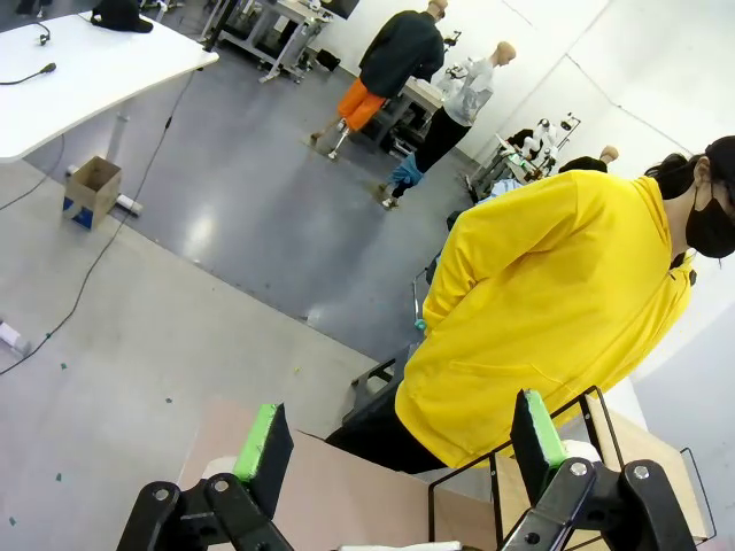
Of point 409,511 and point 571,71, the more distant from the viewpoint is point 571,71.
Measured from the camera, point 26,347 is 1.15 m away.
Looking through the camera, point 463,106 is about 3.15 m away.
